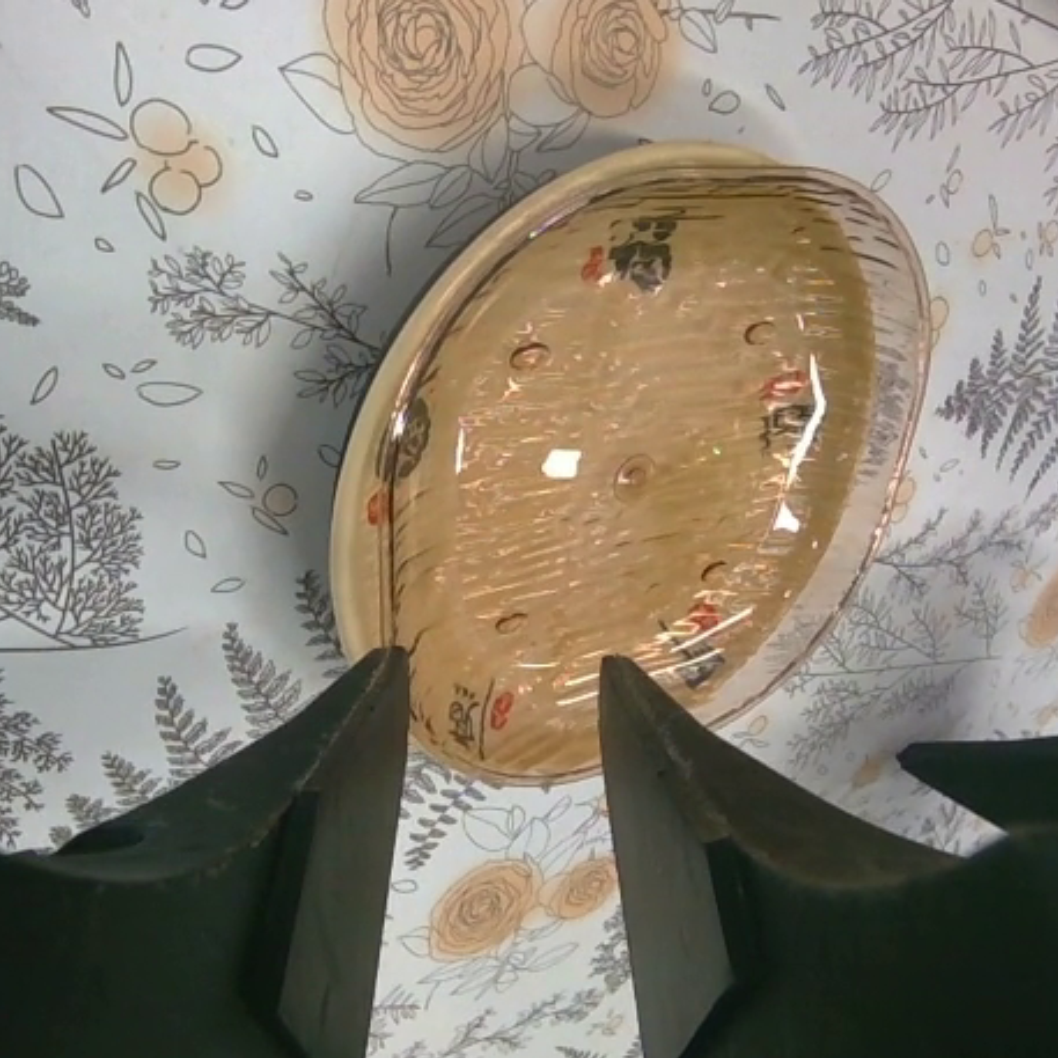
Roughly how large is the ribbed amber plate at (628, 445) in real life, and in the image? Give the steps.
Actual size ≈ 15.0 cm
Opposite edges: (530, 782), (715, 146)
Size in pixels = sqrt((715 - 530)^2 + (782 - 146)^2) = 662 px
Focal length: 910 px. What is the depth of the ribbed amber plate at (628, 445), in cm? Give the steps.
Depth = focal length * actual size / size in pixels = 910 * 15.0 / 662 = 20.6 cm
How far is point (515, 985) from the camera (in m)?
0.313
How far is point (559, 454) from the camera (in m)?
0.208
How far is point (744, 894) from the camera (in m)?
0.060
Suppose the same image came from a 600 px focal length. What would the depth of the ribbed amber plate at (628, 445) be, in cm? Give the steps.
Depth = focal length * actual size / size in pixels = 600 * 15.0 / 662 = 13.6 cm
